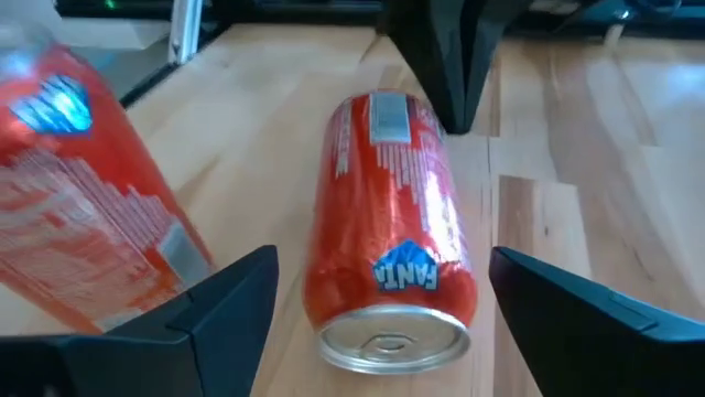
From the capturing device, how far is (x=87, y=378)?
38mm

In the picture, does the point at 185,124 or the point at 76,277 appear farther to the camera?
the point at 185,124

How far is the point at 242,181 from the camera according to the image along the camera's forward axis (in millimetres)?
238

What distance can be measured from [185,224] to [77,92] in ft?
0.23

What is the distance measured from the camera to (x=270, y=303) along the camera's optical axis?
96 millimetres

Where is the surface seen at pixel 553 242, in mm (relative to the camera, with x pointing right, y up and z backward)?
(103, -22, -187)

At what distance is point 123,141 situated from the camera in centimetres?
12.2

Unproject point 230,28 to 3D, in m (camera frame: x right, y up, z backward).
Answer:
(-0.157, 0.210, -0.435)

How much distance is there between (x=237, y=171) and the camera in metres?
0.25

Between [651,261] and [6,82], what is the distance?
0.26m

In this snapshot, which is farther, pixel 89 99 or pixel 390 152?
pixel 390 152

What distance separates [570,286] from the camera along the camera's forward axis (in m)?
0.08

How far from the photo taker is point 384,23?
19.7 centimetres

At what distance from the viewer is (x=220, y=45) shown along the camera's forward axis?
0.40m

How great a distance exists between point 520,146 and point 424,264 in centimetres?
16.7

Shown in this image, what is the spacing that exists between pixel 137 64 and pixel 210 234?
282 mm

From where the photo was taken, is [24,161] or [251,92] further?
[251,92]

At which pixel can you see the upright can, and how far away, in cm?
(77, 186), 10.8 cm
